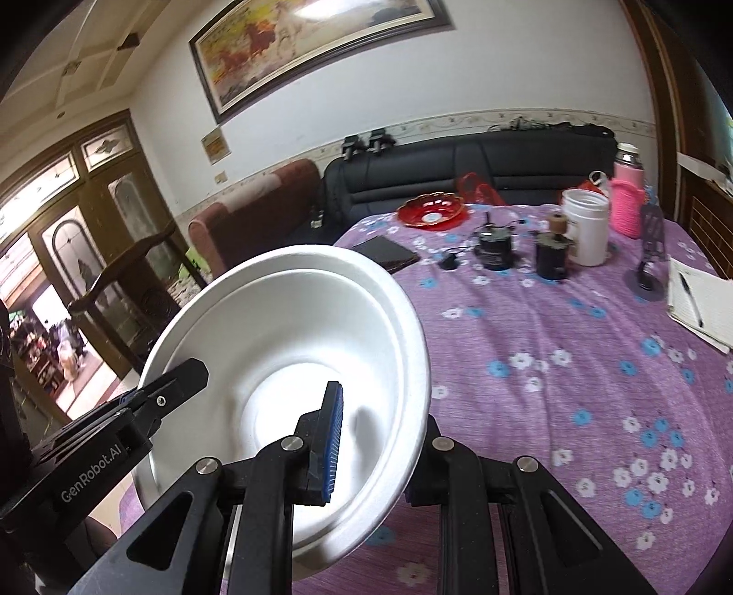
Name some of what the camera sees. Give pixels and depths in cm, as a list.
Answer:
- purple flowered counter (549, 329): 28.1 cm

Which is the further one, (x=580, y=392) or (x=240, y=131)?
(x=240, y=131)

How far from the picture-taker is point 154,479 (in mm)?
89

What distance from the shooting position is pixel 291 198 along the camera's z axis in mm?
1555

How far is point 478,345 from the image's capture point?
0.303 m

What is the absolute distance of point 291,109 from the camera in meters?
1.517

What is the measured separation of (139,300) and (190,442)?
74.6 cm

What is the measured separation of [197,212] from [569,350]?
3.244 meters

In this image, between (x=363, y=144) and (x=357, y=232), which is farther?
(x=363, y=144)

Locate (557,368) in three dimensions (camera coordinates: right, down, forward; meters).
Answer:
(0.206, 0.056, 0.241)

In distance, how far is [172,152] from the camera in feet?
6.780

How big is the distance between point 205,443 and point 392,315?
125 millimetres

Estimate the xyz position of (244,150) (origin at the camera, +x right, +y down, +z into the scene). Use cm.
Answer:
(-95.6, -134.1, 185.9)

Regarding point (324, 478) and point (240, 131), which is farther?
point (240, 131)

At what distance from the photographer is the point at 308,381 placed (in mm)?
145

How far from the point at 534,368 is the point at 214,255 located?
1.350 meters

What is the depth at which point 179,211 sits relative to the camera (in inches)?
102.74

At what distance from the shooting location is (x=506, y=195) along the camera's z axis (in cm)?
114.5
